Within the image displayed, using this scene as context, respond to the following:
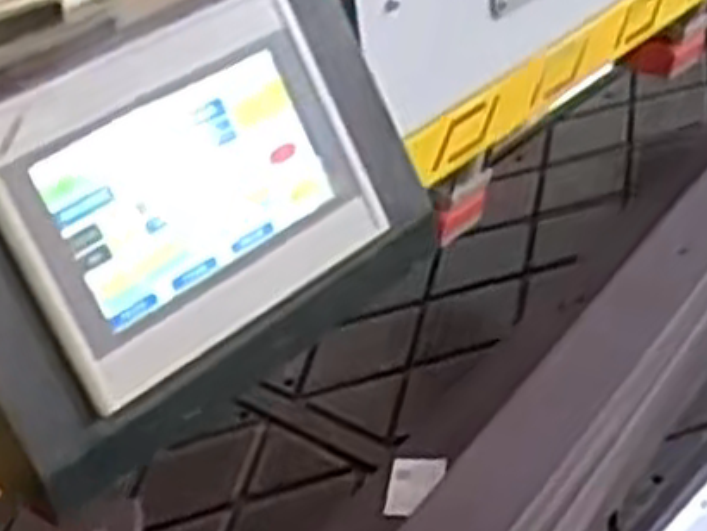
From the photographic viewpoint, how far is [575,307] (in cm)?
112.0

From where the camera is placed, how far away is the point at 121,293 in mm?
618

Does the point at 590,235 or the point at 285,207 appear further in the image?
the point at 590,235

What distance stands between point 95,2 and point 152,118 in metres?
0.090

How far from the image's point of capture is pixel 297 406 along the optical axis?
3.580 feet

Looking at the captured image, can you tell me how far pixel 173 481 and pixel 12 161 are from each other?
47.4 cm

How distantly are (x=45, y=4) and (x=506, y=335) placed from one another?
61.0 cm

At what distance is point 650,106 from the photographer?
143.1 cm

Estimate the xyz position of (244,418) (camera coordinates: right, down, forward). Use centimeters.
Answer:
(-9.1, 12.7, 108.5)

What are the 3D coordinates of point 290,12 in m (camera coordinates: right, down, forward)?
(-0.033, -0.133, 0.697)

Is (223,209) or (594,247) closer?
(223,209)

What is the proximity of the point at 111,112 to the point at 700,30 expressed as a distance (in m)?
0.999

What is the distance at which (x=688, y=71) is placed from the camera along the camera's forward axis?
1.445 meters

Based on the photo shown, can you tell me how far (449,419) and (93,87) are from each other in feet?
1.686

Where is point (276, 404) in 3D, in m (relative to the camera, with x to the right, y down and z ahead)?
(-0.064, 0.116, 1.088)

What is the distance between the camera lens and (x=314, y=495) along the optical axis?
3.324 feet

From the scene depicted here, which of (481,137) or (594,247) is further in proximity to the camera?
(594,247)

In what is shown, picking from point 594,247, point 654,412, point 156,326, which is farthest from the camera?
point 594,247

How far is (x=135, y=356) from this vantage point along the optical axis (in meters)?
0.618

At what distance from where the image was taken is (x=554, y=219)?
4.237 feet

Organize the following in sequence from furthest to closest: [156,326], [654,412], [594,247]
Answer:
[594,247], [654,412], [156,326]

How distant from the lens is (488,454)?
83.5 centimetres

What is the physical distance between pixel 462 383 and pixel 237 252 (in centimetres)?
46.1
